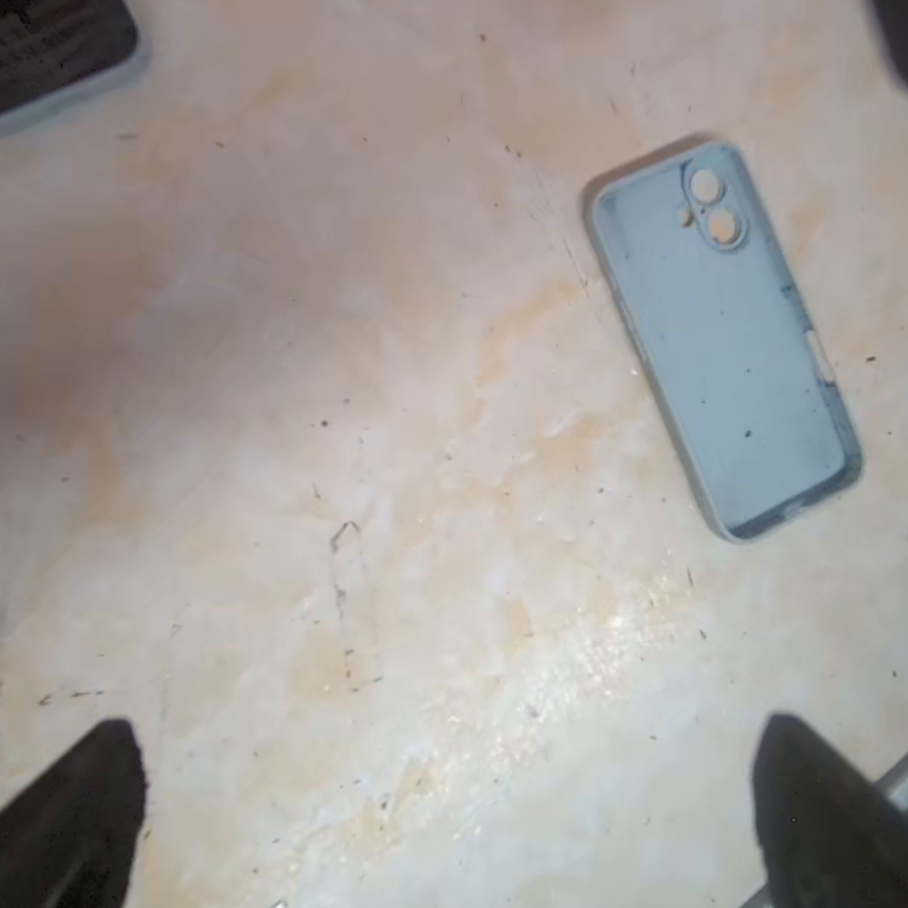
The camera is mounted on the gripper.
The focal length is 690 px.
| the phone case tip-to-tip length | 0.153 m |
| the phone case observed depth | 0.290 m |
